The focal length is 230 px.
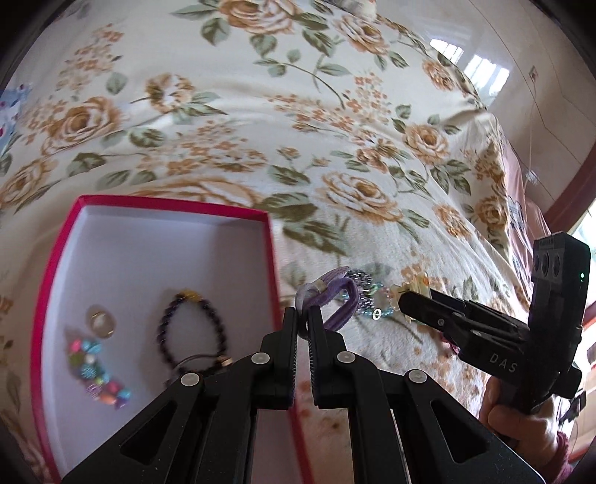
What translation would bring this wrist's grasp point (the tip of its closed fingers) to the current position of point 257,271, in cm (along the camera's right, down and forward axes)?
(-4.3, -1.8, 9.7)

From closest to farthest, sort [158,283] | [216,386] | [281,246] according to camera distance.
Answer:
1. [216,386]
2. [158,283]
3. [281,246]

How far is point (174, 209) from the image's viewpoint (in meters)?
0.21

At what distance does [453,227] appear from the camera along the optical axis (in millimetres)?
474

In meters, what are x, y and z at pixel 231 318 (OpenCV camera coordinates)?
(-0.062, 0.057, 0.193)

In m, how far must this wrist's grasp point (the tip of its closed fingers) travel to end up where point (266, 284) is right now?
0.10

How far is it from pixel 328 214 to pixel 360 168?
0.18 metres

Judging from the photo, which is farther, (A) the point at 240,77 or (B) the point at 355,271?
(A) the point at 240,77

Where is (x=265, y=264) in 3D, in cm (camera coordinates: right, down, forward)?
(-3.6, 1.0, 23.0)

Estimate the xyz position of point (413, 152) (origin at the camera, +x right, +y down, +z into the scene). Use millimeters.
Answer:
(341, -311, 600)

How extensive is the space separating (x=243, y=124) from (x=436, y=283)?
1.481 ft

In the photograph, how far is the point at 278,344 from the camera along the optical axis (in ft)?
0.29

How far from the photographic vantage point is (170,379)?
5.71 inches

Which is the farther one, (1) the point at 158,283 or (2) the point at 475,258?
(2) the point at 475,258

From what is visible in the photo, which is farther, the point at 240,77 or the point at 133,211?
the point at 240,77

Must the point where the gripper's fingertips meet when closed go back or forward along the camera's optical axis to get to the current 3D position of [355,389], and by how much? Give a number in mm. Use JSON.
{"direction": "back", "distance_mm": 67}

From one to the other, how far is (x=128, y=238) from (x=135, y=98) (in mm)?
327

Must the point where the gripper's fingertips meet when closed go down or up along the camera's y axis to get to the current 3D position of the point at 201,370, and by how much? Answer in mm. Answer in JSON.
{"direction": "down", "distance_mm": 59}

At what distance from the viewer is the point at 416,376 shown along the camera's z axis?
0.07 m

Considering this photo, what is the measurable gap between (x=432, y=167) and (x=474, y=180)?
181 mm

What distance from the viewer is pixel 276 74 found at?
385mm

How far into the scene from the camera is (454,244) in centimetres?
41.1

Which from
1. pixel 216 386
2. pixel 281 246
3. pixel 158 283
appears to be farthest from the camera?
pixel 281 246

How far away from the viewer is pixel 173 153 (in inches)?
12.03

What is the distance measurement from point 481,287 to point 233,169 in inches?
20.20

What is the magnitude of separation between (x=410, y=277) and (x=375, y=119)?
0.45m

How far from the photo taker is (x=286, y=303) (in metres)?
0.23
